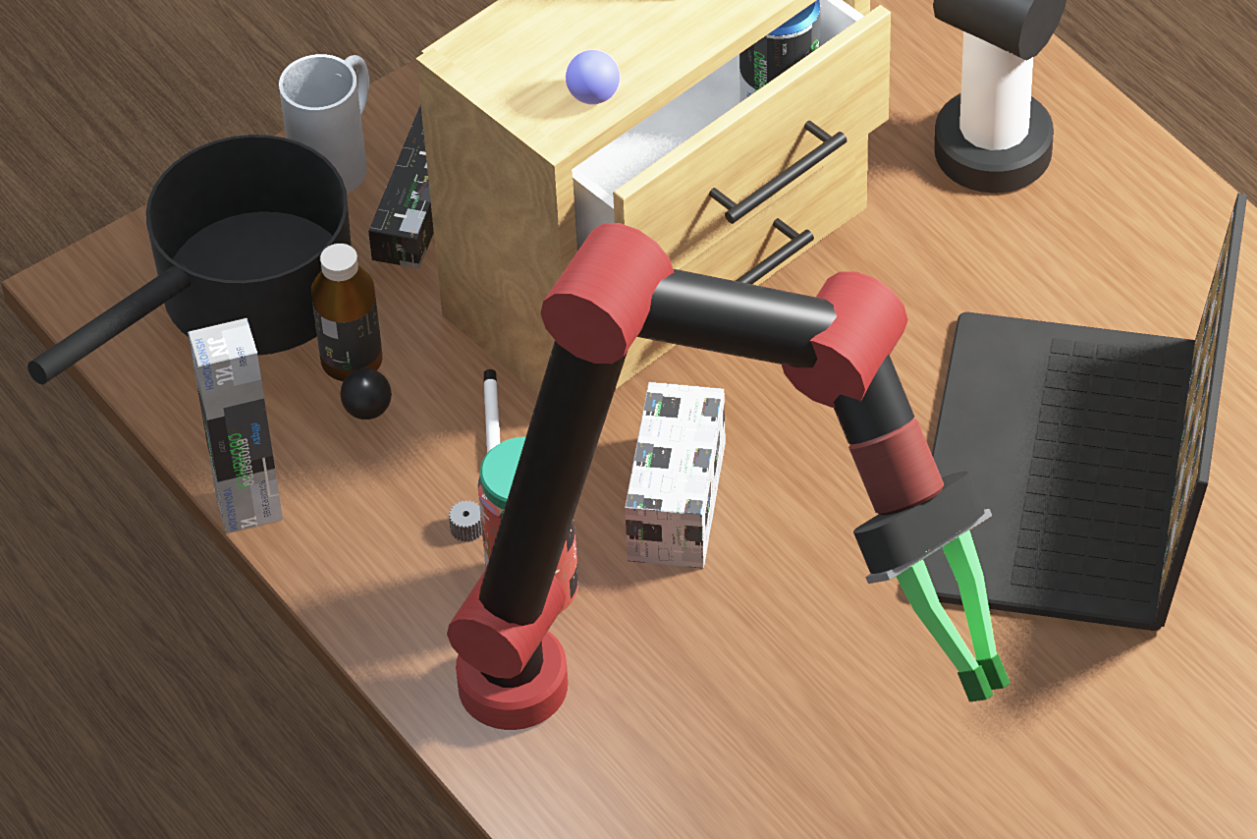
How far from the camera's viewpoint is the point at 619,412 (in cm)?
348.5

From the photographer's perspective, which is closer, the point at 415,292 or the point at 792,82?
the point at 792,82

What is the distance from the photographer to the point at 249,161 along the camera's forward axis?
359.2 cm

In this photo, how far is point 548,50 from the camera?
3.323 m

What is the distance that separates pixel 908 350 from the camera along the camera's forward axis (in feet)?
11.540

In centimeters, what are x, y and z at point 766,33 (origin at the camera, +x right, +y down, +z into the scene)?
(11.1, -30.9, 335.0)

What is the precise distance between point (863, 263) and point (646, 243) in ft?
2.439

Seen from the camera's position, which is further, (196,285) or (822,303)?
(196,285)

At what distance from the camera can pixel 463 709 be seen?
3.294 meters

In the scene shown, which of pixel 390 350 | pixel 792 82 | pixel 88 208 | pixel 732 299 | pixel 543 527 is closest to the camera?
pixel 732 299

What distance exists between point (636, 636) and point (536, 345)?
0.273 metres

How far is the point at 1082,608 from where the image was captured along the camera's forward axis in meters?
3.323

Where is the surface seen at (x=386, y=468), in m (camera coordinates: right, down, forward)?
(-0.200, 0.040, 3.454)

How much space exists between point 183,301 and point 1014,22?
733mm

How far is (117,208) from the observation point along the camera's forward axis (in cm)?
494.8

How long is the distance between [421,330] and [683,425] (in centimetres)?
28.8

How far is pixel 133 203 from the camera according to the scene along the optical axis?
4.952m

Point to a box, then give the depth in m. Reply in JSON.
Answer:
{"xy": [236, 424], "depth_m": 3.318}
